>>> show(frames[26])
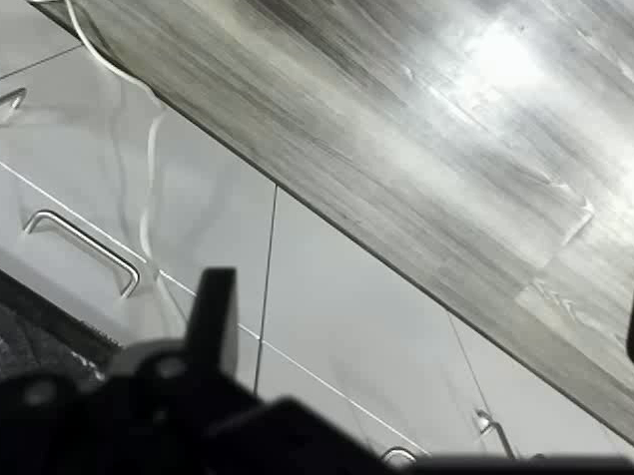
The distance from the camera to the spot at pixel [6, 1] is 1.24 meters.
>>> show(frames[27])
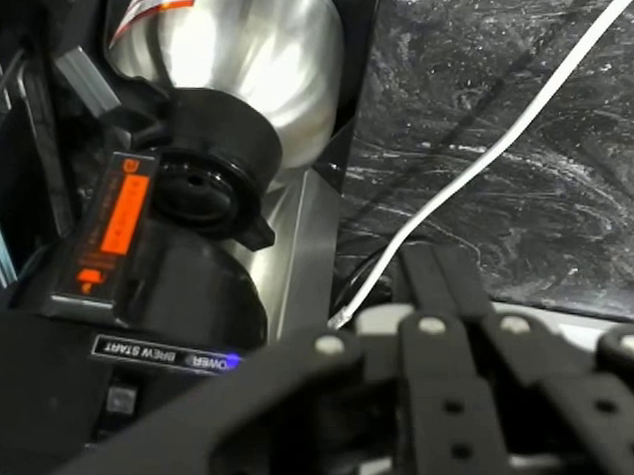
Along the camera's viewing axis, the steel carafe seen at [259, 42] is 0.47 meters out.
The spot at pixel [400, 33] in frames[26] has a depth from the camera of 1.40 meters.
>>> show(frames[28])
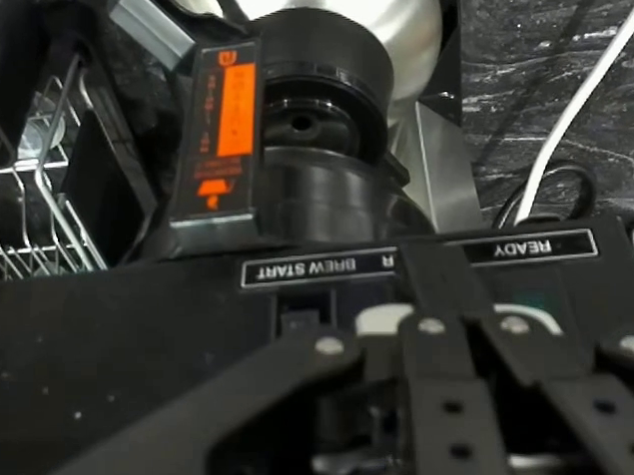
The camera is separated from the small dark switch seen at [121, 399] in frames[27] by 0.27 meters.
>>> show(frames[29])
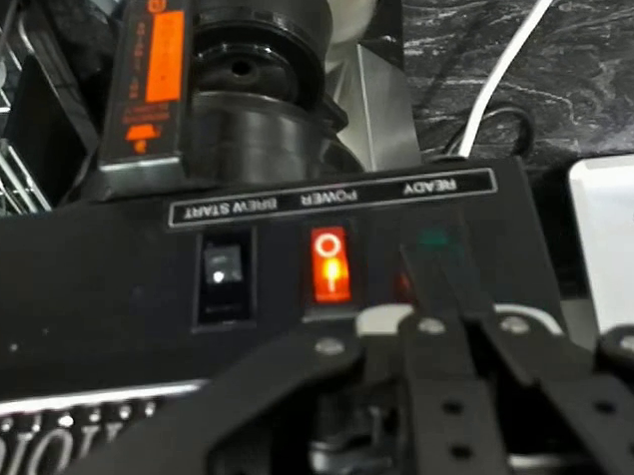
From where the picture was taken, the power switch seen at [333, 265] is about 0.19 meters away.
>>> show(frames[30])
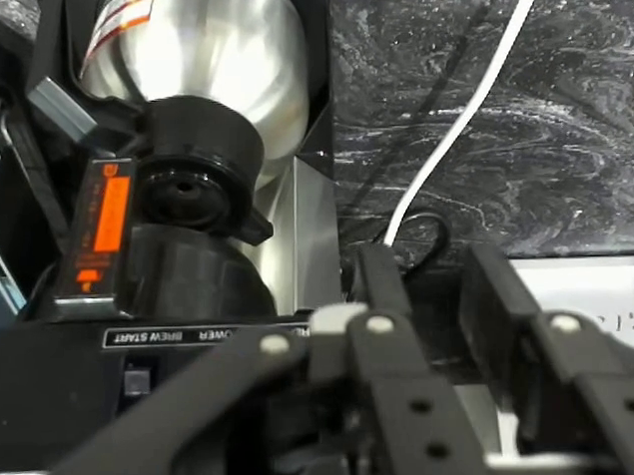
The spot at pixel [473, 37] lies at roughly 0.61 meters from the camera.
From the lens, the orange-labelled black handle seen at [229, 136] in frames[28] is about 0.22 meters away.
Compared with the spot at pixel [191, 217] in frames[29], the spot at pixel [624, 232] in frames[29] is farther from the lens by 0.53 meters.
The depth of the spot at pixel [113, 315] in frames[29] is 0.19 meters.
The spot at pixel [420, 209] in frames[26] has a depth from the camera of 1.53 meters.
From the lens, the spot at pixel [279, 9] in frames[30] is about 0.53 meters away.
